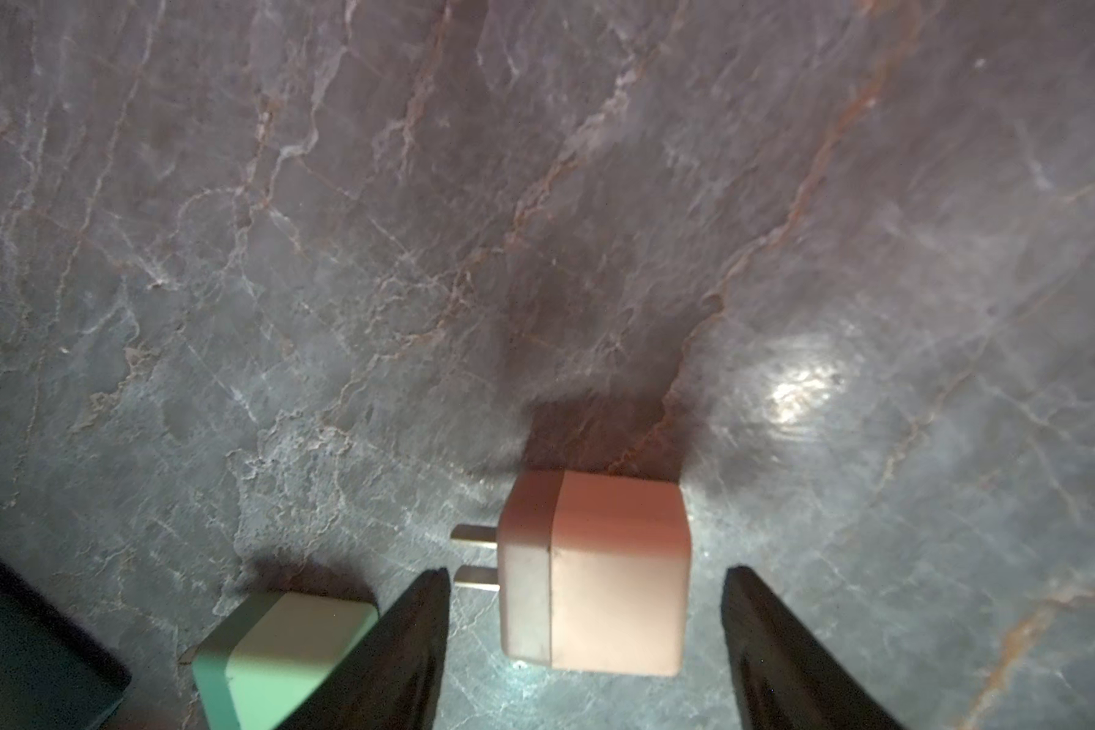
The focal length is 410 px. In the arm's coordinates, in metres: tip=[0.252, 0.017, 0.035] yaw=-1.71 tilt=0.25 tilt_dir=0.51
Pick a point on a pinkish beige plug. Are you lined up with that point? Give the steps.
Pinkish beige plug: pixel (616, 560)
Going straight down, the gripper lands at: (583, 591)
Offset right in the picture: about 0.007 m
Offset up in the picture: about 0.008 m
Picture right, in the arm's axes = (cos(yaw), sin(yaw)) = (cos(-1.71), sin(-1.71)) = (-0.139, -0.990)
Picture up, in the arm's axes = (-sin(yaw), cos(yaw)) = (0.990, -0.139)
Move = offset right * picture right + offset up * picture up = 0.007 * (-0.139, -0.990) + 0.008 * (0.990, -0.139) = (0.007, -0.008) m
New position = tip + move = (0.252, 0.017) + (0.007, -0.008) = (0.259, 0.009) m
Length of the move = sqrt(0.007^2 + (-0.008)^2) = 0.011 m
Lined up (within 0.02 m)? 0.011 < 0.02, so yes
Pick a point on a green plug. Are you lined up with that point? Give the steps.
Green plug: pixel (279, 654)
Going straight down, the gripper lands at: (583, 591)
Offset right in the picture: about -0.092 m
Offset up in the picture: about -0.038 m
Picture right, in the arm's axes = (cos(yaw), sin(yaw)) = (cos(-1.71), sin(-1.71)) = (-0.139, -0.990)
Picture up, in the arm's axes = (-sin(yaw), cos(yaw)) = (0.990, -0.139)
Move = offset right * picture right + offset up * picture up = -0.092 * (-0.139, -0.990) + (-0.038) * (0.990, -0.139) = (-0.025, 0.096) m
New position = tip + move = (0.252, 0.017) + (-0.025, 0.096) = (0.227, 0.113) m
Length of the move = sqrt((-0.025)^2 + 0.096^2) = 0.099 m
Lined up (within 0.02 m)? 0.099 >= 0.02, so no
